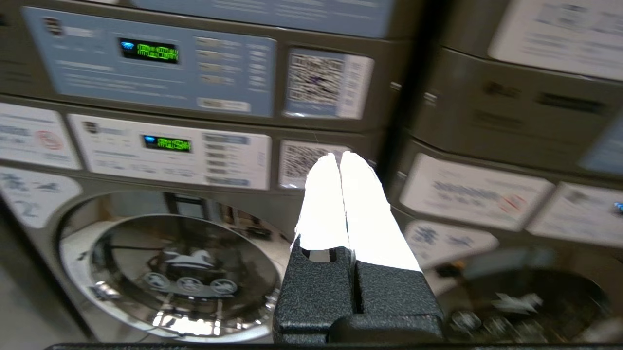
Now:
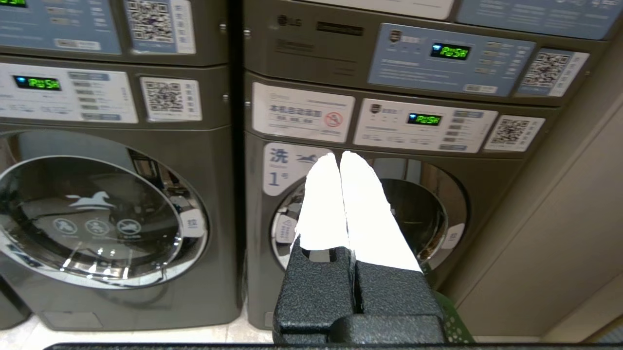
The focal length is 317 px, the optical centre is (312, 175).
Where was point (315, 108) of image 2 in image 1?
[491, 189]
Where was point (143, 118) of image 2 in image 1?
[274, 185]
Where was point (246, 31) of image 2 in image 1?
[429, 95]
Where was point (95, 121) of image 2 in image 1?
[219, 185]
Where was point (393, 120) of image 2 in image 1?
[592, 210]
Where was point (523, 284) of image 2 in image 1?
out of view
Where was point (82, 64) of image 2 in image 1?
[221, 125]
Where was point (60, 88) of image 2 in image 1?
[190, 150]
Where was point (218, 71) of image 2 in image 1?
[375, 137]
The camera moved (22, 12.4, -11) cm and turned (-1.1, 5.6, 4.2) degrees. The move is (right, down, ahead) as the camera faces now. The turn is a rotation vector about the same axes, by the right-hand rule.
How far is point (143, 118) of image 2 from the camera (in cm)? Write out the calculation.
In image 1: (274, 185)
Lens distortion: small
With the camera's turn undone = (274, 185) rotated by (1.1, -5.6, -4.2) degrees = (243, 183)
Parallax in x = 243 − 143 = 100 px
Pixels from centre = 243 − 312 = -69 px
Depth = (focal length × move right − pixels from centre × move ahead) ÷ parallax = (317 × 22 − (-69) × (-11)) ÷ 100 = (6974 − 759) ÷ 100 = 6215 ÷ 100 = 62.1 cm
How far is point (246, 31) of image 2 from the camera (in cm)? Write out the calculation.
In image 1: (429, 95)
Lens distortion: small
With the camera's turn undone = (429, 95) rotated by (1.1, -5.6, -4.2) degrees = (389, 84)
Parallax in x = 389 − 246 = 143 px
Pixels from centre = 389 − 312 = 77 px
Depth = (focal length × move right − pixels from centre × move ahead) ÷ parallax = (317 × 22 − 77 × (-11)) ÷ 143 = (6974 − (-847)) ÷ 143 = 7821 ÷ 143 = 54.7 cm
